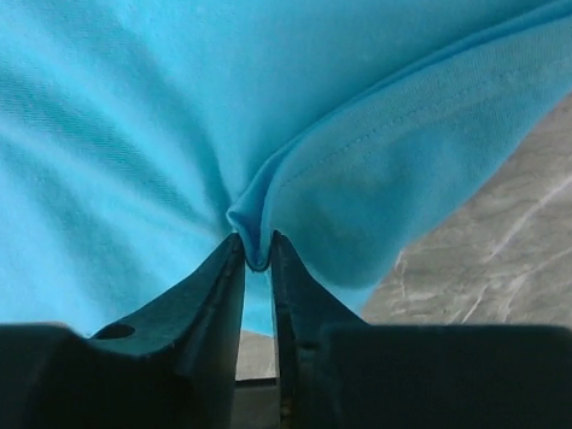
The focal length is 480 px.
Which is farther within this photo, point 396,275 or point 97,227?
point 396,275

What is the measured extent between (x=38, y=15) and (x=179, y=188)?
2.34 inches

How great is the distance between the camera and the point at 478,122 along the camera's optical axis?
132 mm

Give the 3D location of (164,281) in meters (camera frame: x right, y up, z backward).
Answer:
(-0.044, -0.024, -0.174)

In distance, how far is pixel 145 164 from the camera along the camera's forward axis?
0.444ft

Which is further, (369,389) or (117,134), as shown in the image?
(117,134)

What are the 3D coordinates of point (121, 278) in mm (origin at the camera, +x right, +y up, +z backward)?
(-59, -23, -171)

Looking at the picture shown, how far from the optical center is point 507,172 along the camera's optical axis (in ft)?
0.49

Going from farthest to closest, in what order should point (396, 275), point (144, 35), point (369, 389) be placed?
point (396, 275) > point (144, 35) > point (369, 389)

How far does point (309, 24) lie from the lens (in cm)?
11.1

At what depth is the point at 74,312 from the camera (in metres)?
0.18

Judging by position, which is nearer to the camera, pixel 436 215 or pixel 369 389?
pixel 369 389

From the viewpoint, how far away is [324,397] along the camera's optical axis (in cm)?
3.8

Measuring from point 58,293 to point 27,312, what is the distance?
0.02 m

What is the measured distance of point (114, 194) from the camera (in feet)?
0.47

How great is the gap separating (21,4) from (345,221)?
0.11 m

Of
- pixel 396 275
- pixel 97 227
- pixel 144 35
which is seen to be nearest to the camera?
pixel 144 35

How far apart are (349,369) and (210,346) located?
5.5 cm

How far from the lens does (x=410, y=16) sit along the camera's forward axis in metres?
0.11

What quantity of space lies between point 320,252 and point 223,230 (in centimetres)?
3.4

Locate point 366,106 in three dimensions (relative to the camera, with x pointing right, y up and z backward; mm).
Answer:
(21, 29, -126)

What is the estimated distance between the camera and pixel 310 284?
101mm

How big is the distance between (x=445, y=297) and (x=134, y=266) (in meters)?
0.12
